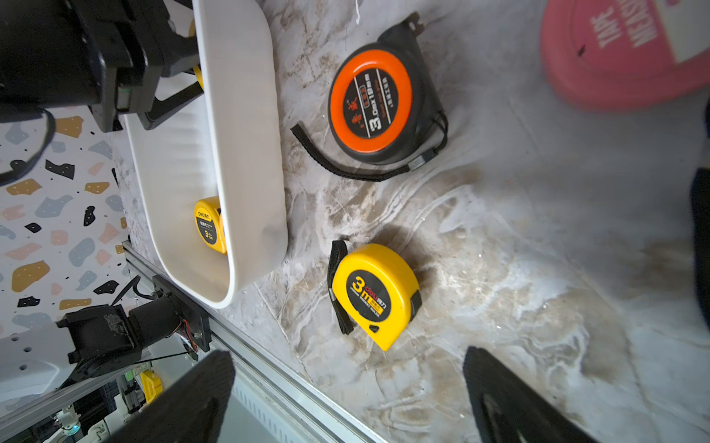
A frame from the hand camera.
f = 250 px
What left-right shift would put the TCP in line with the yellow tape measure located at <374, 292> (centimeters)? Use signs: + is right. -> 1.5
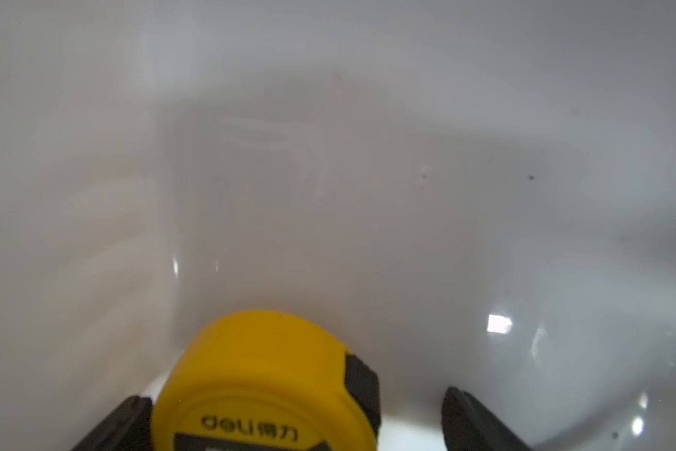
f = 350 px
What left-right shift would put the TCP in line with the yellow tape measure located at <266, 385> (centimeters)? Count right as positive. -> -0.7
